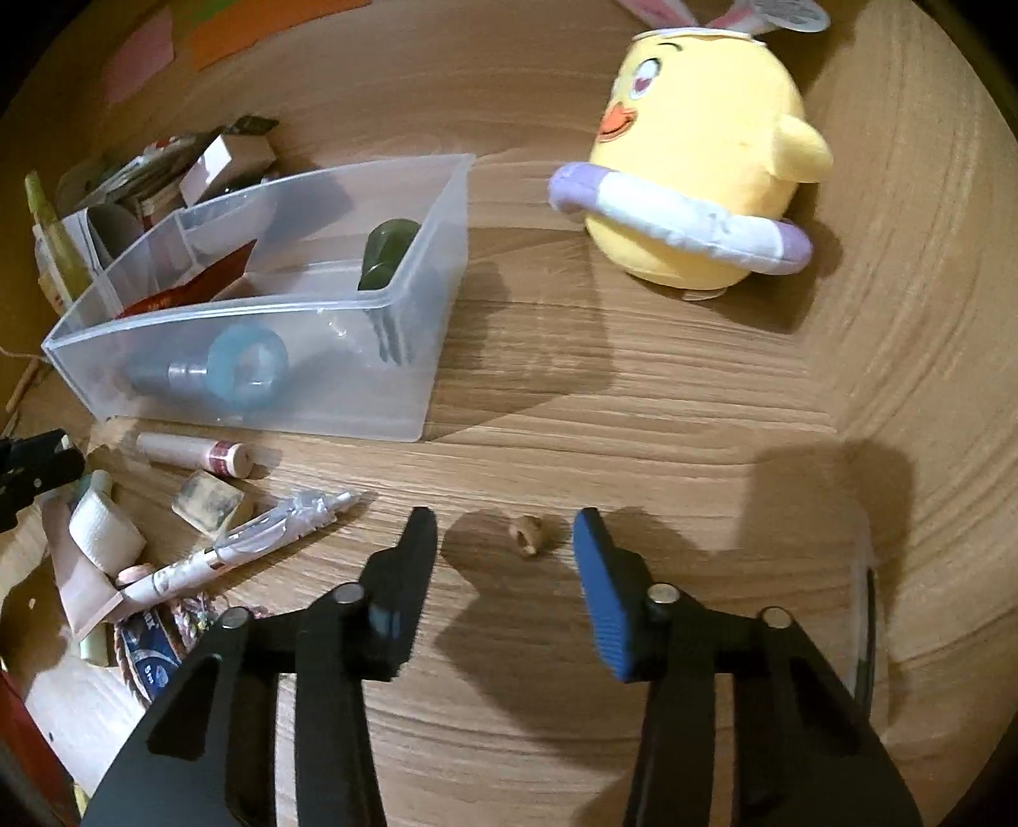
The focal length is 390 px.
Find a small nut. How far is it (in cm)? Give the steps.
Position in the image: (525, 529)
Endpoints: (521, 516), (535, 556)
Apparent size = sqrt((535 - 521)**2 + (556 - 516)**2) = 42 px
Real size ~ 1.5 cm
Distance = focal length * real size / apparent size = 390 * 1.5 / 42 = 13.9 cm
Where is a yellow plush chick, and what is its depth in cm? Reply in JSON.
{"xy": [669, 133], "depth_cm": 13.8}
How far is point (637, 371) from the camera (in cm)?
18.3
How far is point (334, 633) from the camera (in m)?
0.062
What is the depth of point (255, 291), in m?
0.244
